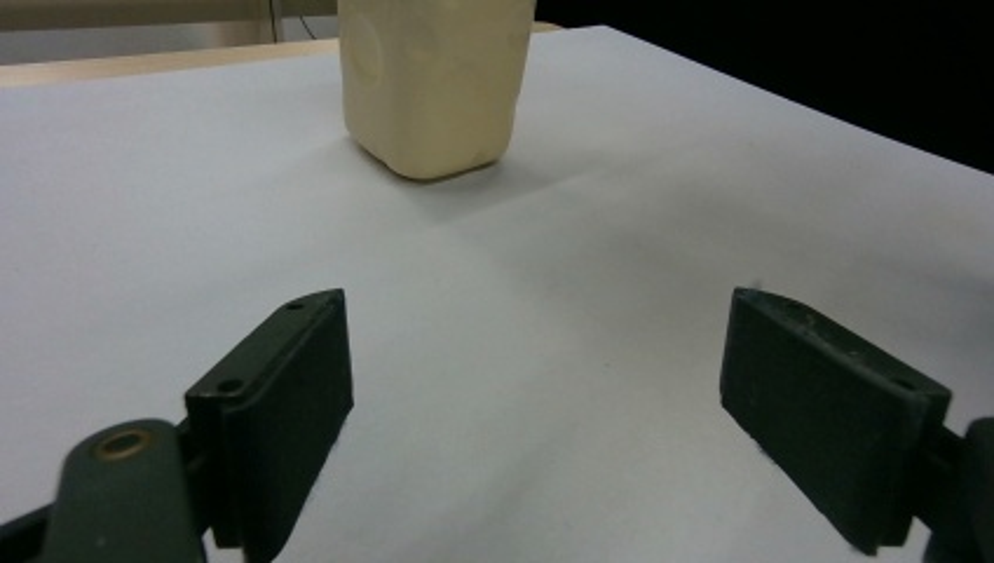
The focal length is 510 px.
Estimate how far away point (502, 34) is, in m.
0.252
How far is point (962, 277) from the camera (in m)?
0.306
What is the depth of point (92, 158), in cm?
26.1
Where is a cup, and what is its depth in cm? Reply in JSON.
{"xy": [430, 83], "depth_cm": 24.4}
